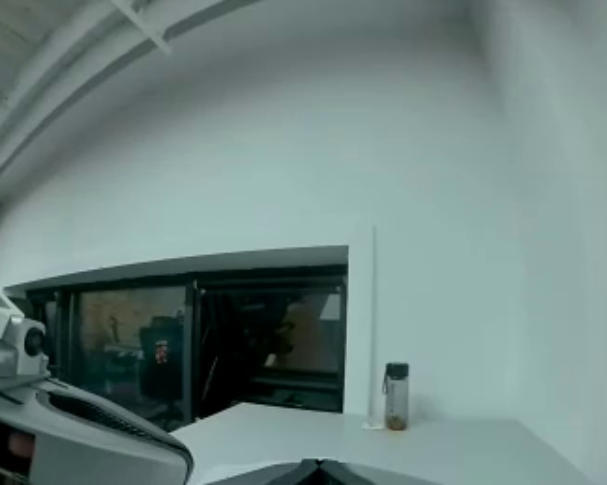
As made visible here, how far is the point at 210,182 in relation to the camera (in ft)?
4.424

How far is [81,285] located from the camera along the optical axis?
6.657 feet

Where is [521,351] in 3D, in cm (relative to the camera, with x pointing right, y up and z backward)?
(70.0, -30.7, -70.9)

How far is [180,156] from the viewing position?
1487mm

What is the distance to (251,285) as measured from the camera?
4.630ft

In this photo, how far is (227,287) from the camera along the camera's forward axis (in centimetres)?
146.2

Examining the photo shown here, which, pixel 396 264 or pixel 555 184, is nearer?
pixel 555 184

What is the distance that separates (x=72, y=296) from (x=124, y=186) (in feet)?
4.448

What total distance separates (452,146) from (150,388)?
210.8 centimetres

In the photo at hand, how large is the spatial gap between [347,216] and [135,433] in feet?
3.304

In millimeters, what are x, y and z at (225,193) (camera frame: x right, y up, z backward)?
(-347, 226, -1295)

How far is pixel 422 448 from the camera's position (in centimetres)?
52.1

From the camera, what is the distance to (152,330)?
1.671 m

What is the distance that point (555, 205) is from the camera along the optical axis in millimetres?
617

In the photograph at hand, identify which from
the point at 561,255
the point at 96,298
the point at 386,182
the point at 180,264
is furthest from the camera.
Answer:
the point at 96,298

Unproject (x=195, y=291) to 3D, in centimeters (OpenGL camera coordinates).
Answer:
(-59.9, -25.0, -150.8)

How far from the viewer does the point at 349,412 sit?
82.5cm

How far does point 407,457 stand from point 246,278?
111.9cm

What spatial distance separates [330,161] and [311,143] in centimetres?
13.4

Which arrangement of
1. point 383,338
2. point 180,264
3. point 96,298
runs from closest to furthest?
point 383,338
point 180,264
point 96,298

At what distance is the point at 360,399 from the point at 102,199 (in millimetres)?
1894

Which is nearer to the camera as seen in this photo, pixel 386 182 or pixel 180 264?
pixel 386 182

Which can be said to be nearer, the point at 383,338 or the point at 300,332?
the point at 383,338
